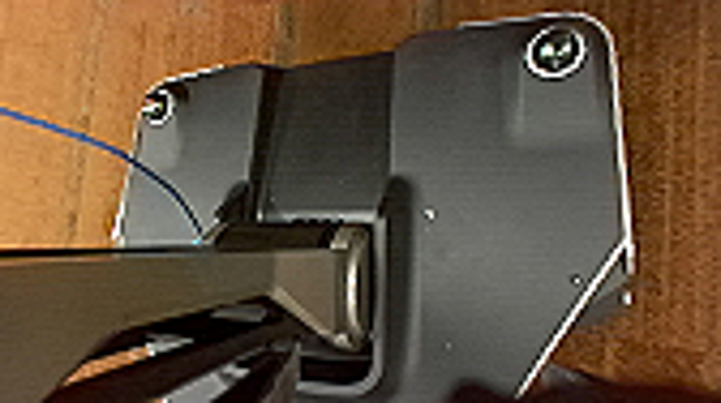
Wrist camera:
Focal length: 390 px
[request] Roughly how much farther back than the point at column 590, row 293 is the point at column 396, row 156?
[reply] Approximately 3.4 in
[request] Roughly how much farther back than the point at column 276, row 276 is the point at column 122, row 40?
[reply] Approximately 30.0 in
[request] What depth does the camera see the point at column 392, row 272 at?
[reply] Approximately 15.5 in
